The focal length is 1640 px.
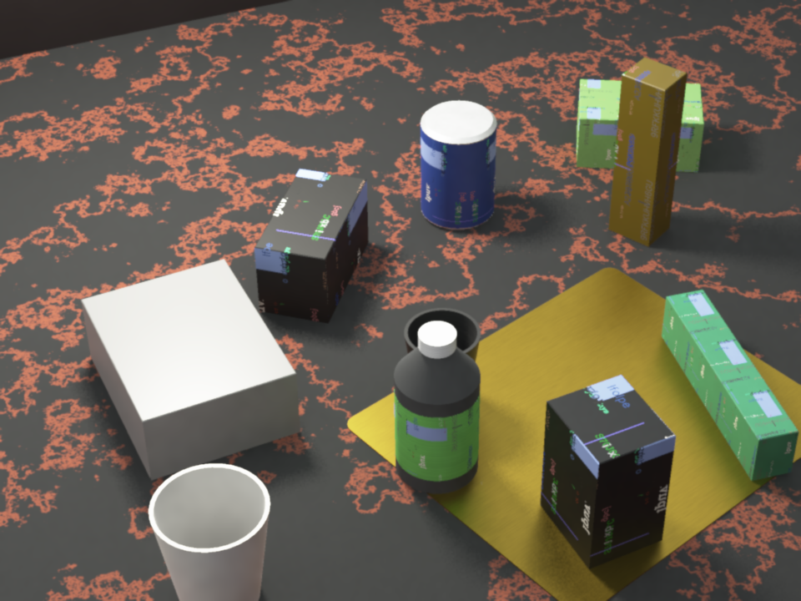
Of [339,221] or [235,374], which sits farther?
[339,221]

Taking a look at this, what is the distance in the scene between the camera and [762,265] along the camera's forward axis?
5.212ft

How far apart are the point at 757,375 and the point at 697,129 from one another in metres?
0.371

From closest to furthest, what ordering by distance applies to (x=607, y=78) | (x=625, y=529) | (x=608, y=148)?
(x=625, y=529)
(x=608, y=148)
(x=607, y=78)

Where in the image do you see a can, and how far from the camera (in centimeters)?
[458,164], 158.2 centimeters

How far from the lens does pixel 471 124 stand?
1.585 m

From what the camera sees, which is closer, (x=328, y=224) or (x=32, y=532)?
(x=32, y=532)

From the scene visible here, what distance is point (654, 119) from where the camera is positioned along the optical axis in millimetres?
1523

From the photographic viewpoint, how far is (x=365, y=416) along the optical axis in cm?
142.8

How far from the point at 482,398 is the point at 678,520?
21.2 cm

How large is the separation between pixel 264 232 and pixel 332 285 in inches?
3.11

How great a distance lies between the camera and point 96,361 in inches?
57.88

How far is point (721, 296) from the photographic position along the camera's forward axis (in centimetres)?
155.2

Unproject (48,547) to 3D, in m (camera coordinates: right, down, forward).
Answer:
(-0.282, 0.198, 1.315)

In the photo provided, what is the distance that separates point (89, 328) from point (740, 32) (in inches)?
35.25

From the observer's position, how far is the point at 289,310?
1529 millimetres

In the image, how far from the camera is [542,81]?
6.076ft

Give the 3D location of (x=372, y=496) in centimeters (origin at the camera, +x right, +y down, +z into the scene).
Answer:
(-2.3, 16.2, 135.5)
